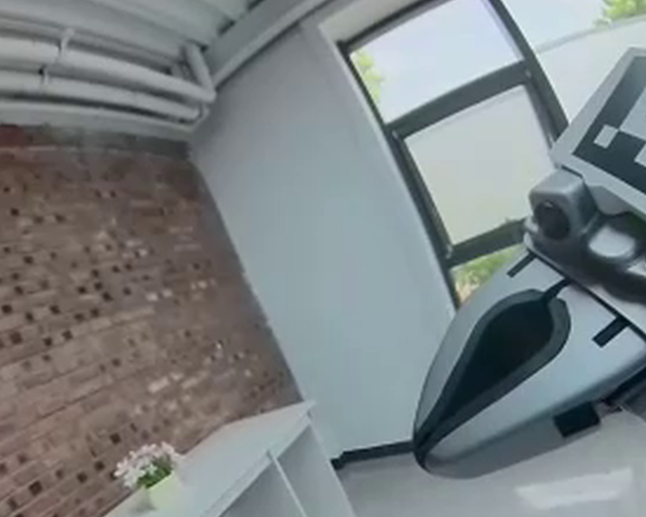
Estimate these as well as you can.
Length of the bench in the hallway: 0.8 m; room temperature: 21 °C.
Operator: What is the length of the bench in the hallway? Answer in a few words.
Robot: 0.8 m
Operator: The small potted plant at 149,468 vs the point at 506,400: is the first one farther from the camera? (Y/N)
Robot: Y
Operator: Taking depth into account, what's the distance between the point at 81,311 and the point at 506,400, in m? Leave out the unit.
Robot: 1.265
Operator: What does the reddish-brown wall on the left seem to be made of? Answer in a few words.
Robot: Brick
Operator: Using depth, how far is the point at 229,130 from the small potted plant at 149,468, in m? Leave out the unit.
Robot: 1.992
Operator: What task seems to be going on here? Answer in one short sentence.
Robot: The gripper seems to be moving through a room without holding anything, so no specific task is clear.
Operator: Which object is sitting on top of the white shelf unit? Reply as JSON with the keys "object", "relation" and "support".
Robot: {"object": "potted plant", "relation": "on", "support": "white shelf unit"}
